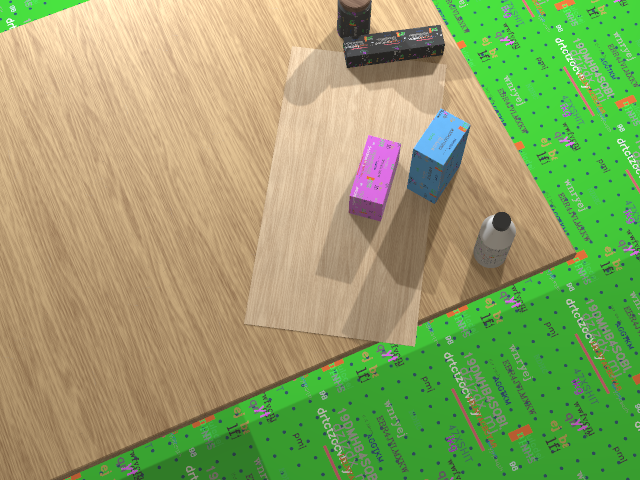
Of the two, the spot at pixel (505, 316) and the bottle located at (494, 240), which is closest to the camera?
bottle located at (494, 240)

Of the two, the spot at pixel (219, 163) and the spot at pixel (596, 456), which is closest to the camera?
spot at pixel (219, 163)

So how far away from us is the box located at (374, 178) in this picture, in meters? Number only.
1.99

